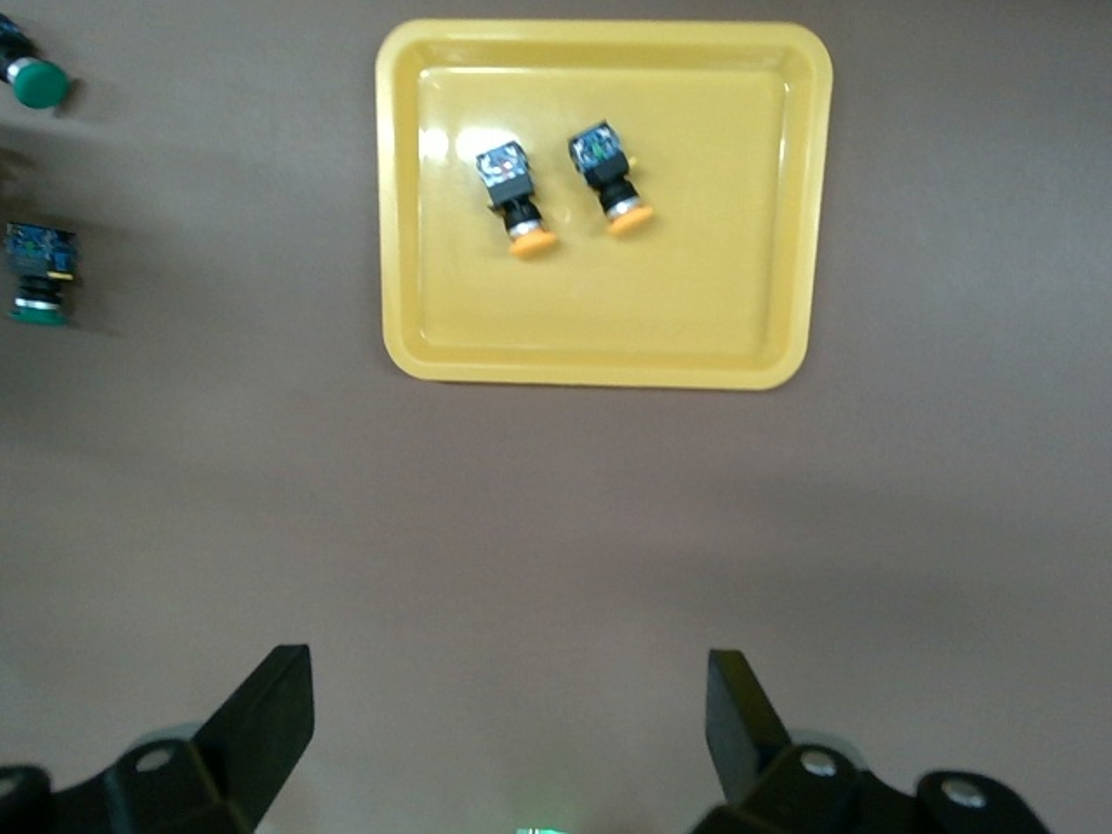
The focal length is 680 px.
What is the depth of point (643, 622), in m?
0.602
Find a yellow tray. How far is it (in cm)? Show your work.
Position in the image: (697, 299)
Edge pixels: (381, 201), (819, 206)
Apparent span = sqrt((819 - 381)**2 + (206 - 201)**2) = 438 px
Real span ~ 33.7 cm
Distance = focal length * real span / apparent span = 680 * 33.7 / 438 = 52.3 cm
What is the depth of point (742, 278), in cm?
54.1
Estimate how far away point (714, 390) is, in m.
0.558
